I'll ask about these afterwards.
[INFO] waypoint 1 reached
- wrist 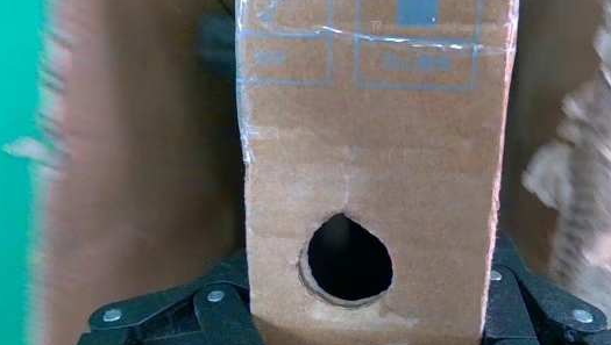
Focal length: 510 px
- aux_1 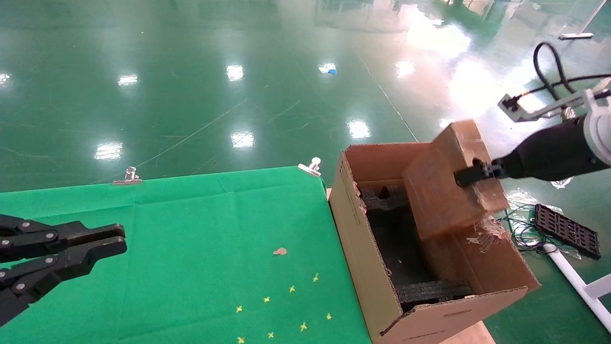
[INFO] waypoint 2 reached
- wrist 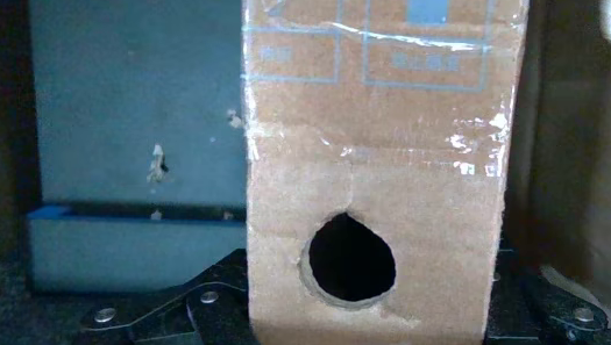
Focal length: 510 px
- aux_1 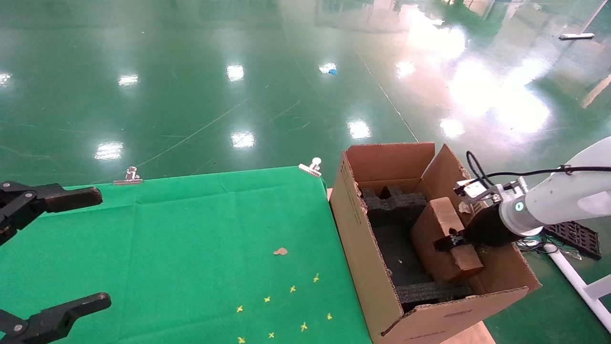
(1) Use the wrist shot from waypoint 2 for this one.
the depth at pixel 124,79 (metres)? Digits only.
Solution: 0.272
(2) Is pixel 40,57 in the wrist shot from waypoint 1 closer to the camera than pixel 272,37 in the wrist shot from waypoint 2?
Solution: nope
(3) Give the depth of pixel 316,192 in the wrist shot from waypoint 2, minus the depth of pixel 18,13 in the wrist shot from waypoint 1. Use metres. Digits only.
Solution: -0.400
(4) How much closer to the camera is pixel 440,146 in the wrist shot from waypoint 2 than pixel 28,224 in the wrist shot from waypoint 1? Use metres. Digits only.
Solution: 0.406
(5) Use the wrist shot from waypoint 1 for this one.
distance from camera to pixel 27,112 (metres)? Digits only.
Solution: 0.494
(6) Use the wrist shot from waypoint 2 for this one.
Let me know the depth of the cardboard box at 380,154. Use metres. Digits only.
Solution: 0.091
